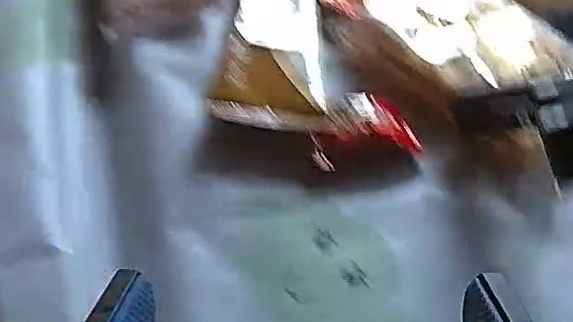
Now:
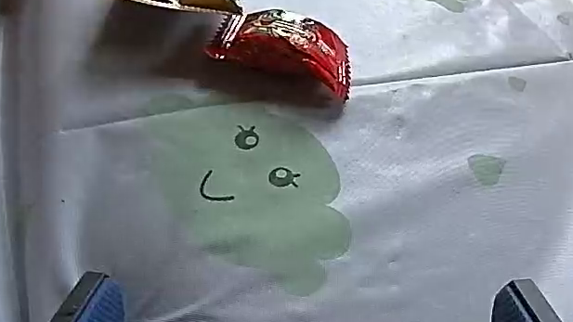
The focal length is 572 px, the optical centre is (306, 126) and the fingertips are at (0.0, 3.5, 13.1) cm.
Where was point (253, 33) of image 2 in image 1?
[333, 131]
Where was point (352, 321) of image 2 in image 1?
out of view
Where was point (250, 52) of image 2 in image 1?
[329, 156]
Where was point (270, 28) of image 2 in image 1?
[347, 121]
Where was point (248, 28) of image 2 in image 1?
[329, 127]
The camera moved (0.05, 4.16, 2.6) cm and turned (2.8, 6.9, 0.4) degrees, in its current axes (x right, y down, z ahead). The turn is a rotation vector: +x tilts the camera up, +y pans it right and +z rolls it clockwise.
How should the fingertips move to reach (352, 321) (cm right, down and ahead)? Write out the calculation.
In image 1: out of view, so can't triangulate
Depth by eye ≈ 12.0 cm
Right of the camera ≈ 1.0 cm
Down from the camera ≈ 4.3 cm
Offset = (right, down, depth) - fingertips = (1.0, 4.3, 12.0) - (0.0, 3.5, 13.1) = (1.0, 0.8, -1.1) cm
Between the fingers? yes
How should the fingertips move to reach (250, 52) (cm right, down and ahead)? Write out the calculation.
In image 1: (329, 156)
Lens distortion: small
Corrected for the turn = (329, 156) rotated by (-2.8, -6.9, -0.4) degrees = (260, 184)
Parallax in y = 184 - 52 = 132 px
Pixels from centre = 184 - 126 = 58 px
Depth = (focal length × move down - pixels from centre × move ahead) / parallax = (572 × 4.16 - 58 × 2.6) / 132 = (2379.52 - 150.8) / 132 = 2228.72 / 132 = 16.9 cm
Right of the camera = (x - centre x) × depth / focal length = (250 - 306) × 16.9 / 572 = -1.7 cm
Down from the camera = (y - centre y) × depth / focal length = (52 - 126) × 16.9 / 572 = -2.2 cm
Offset = (right, down, depth) - fingertips = (-1.7, -2.2, 16.9) - (0.0, 3.5, 13.1) = (-1.7, -5.7, 3.8) cm
Between the fingers? no
